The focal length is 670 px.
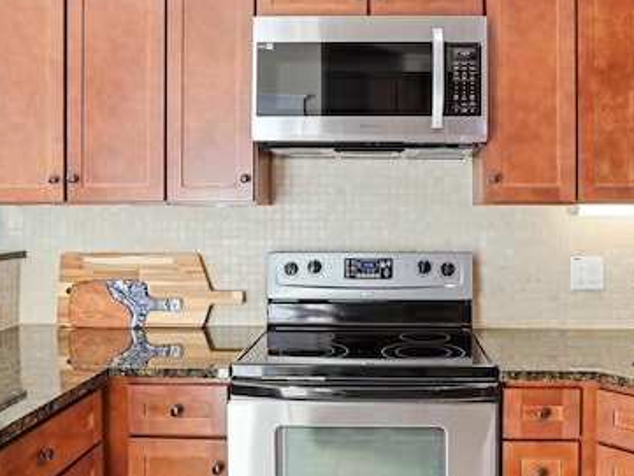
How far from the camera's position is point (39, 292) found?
8.34ft

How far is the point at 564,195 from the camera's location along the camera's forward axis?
201cm

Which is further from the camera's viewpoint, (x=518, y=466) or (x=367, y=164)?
(x=367, y=164)

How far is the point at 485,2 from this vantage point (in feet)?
6.60

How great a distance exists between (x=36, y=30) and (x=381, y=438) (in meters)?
1.64

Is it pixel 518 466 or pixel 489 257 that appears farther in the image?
pixel 489 257

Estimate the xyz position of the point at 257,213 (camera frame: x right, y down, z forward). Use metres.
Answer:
(-0.21, -0.09, 2.43)

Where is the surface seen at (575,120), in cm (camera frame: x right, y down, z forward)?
(80, -36, 199)

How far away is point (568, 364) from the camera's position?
183cm

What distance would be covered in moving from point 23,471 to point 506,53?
169 cm

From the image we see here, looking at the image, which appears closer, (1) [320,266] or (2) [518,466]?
(2) [518,466]

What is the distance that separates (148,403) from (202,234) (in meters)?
0.74

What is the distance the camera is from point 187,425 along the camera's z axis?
188 centimetres

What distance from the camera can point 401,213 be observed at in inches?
93.7

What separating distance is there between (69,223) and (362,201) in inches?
42.2

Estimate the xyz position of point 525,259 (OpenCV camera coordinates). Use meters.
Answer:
(0.75, 0.08, 2.34)

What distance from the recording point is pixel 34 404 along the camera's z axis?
1.55 m

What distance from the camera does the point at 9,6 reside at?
2.18m

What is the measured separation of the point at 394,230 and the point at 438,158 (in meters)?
0.30

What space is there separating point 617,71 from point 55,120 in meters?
1.76

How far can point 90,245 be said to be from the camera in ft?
8.24
